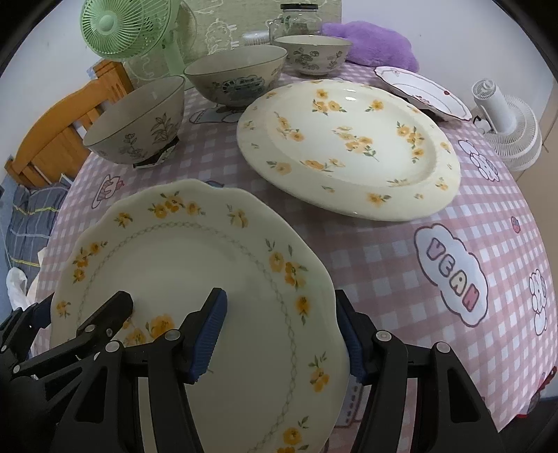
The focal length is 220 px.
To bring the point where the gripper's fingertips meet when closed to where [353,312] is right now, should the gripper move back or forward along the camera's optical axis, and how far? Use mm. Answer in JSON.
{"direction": "back", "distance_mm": 38}

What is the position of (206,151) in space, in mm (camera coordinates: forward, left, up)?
(200, 73, 90)

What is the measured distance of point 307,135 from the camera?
0.615 ft

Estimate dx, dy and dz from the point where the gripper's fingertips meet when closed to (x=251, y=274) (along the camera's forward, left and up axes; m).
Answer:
(-0.008, 0.016, 0.016)

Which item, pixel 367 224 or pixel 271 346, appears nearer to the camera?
pixel 271 346

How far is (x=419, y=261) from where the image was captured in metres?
0.132

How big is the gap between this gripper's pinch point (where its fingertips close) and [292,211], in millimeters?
64

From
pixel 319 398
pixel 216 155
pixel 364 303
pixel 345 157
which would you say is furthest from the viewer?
pixel 216 155

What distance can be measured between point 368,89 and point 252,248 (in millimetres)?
231

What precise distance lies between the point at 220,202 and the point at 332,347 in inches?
4.04

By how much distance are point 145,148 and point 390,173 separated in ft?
0.730

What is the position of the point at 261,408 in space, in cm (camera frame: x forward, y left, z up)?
(8.7, 0.8, -8.9)

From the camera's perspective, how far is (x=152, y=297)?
12.6 centimetres

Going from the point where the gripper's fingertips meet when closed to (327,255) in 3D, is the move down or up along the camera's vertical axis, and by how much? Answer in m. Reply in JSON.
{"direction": "up", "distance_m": 0.025}

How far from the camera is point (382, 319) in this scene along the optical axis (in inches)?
4.64

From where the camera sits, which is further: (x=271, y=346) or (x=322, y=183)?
(x=322, y=183)

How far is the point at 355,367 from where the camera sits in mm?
70

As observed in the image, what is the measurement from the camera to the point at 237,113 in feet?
0.764

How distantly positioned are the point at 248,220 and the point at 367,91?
216mm

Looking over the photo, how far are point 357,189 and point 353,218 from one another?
34 mm

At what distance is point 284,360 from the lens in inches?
3.81

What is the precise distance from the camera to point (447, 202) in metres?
0.115

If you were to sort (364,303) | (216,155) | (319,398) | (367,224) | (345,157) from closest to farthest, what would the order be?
(319,398), (364,303), (367,224), (345,157), (216,155)

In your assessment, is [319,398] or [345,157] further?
[345,157]

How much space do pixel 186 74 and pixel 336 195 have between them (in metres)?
0.212

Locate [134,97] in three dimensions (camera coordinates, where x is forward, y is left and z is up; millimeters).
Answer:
(178, 177, 175)

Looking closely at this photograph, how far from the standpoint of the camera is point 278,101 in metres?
0.185
